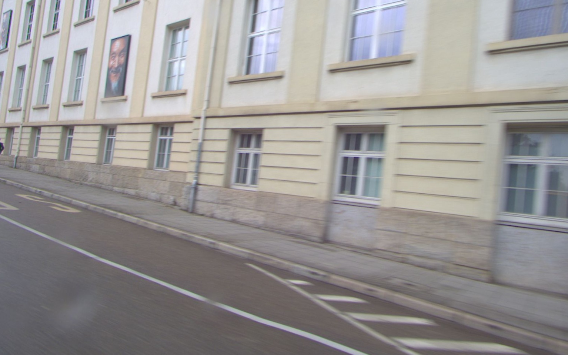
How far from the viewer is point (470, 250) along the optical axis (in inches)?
306

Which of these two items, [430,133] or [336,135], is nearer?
[430,133]

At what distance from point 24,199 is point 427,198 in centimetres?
1226

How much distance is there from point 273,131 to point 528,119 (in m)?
6.63

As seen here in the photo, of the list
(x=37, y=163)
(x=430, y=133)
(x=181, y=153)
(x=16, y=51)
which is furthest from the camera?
(x=16, y=51)

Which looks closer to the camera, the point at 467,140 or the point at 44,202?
the point at 467,140

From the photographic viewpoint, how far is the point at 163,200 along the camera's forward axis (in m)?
15.1

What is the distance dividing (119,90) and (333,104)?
41.9 feet

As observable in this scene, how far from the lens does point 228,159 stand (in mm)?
12542

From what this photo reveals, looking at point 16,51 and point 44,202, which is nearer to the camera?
point 44,202

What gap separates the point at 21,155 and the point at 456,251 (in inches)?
1089

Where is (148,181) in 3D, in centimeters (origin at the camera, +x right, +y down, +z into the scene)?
(-590, 17, 1593)

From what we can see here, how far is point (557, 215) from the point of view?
24.3 feet

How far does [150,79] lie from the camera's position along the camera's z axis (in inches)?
668

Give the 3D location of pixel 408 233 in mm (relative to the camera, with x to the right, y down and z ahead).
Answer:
(2924, 1261, 8561)

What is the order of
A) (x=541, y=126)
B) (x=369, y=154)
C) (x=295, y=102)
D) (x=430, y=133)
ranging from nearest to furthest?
(x=541, y=126), (x=430, y=133), (x=369, y=154), (x=295, y=102)

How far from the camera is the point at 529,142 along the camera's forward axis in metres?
7.79

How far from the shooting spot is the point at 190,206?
13.2 metres

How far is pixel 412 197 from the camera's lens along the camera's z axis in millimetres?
8667

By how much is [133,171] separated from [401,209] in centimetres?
1247

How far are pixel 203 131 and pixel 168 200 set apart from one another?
356 centimetres

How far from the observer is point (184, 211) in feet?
43.7

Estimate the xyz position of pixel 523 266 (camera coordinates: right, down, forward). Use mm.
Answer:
(4931, 1764, 7467)
